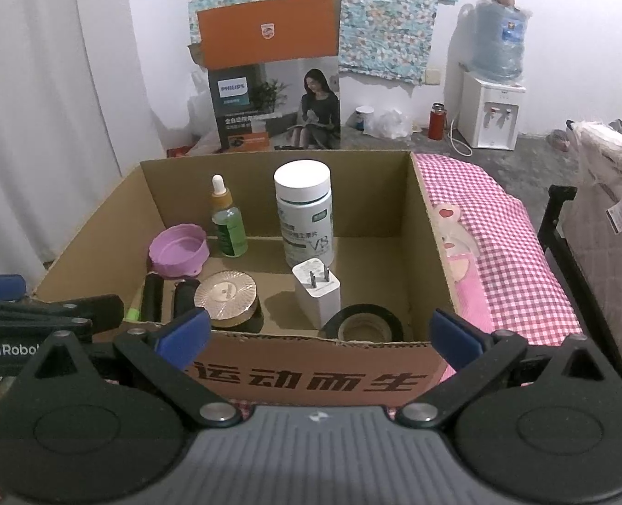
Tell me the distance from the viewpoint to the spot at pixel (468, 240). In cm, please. Around 36.9 centimetres.
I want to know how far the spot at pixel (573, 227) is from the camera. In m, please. The depth is 0.574 metres.
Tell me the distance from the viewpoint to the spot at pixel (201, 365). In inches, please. Roughly 8.3 inches from the viewpoint.
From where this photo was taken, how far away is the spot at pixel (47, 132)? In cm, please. Looks like 92.7 centimetres.
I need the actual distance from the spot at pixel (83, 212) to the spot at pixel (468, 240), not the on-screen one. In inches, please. Estimated: 55.2 inches.
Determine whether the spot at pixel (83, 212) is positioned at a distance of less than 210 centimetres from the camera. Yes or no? Yes
